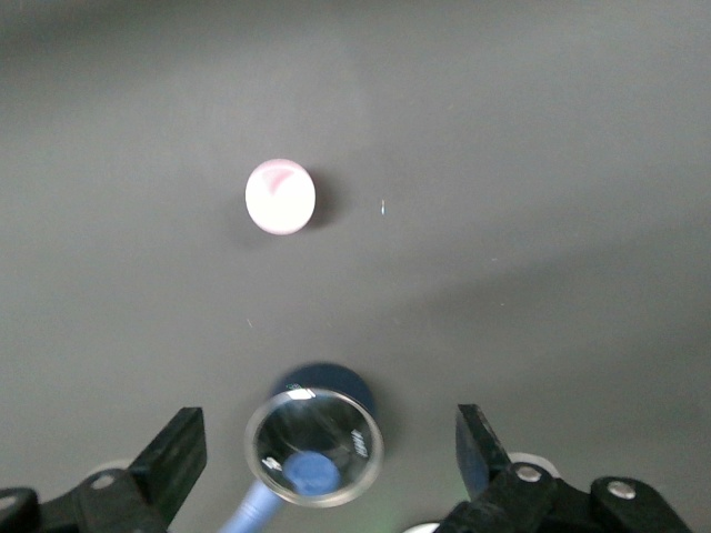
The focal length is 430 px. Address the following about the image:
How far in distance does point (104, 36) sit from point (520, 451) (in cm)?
79.0

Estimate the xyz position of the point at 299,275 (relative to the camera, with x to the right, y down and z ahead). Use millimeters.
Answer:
(-80, 6, 580)

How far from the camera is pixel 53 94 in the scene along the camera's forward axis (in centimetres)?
52.0

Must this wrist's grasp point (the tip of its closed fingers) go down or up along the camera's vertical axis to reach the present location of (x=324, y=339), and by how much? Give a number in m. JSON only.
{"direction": "down", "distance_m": 0.033}

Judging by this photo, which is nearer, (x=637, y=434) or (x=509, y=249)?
(x=509, y=249)

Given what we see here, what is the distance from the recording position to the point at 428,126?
0.533 m

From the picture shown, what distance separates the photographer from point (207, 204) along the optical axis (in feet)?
1.821

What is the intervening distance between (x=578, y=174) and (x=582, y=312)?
0.189m

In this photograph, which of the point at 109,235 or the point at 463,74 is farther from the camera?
the point at 109,235

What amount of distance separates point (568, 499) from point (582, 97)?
0.548 meters

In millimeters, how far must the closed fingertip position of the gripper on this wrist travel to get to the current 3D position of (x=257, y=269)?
437

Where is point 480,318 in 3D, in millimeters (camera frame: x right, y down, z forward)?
(168, 65, 596)

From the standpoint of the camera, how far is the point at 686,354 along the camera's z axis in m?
0.612

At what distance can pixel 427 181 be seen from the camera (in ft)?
1.804

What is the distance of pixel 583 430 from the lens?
64.1 centimetres

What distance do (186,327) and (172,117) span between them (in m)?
0.277

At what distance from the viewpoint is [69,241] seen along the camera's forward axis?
1.854ft

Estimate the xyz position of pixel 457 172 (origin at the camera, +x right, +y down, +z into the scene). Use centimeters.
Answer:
(12.4, -12.5, 54.7)

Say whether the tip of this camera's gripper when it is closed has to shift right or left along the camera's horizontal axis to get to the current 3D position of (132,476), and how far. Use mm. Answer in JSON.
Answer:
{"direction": "left", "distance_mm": 48}

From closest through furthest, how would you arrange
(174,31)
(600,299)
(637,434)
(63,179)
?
(174,31), (63,179), (600,299), (637,434)

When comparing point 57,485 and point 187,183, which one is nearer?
point 187,183

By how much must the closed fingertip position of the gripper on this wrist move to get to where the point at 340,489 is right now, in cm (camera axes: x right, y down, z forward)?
(-1.4, 22.3, 39.6)

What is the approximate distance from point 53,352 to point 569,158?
74.8 cm

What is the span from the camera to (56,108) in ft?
1.719

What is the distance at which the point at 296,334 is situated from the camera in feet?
1.973

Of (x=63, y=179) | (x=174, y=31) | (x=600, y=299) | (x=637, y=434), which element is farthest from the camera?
(x=637, y=434)

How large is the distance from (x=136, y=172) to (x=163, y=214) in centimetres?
6.1
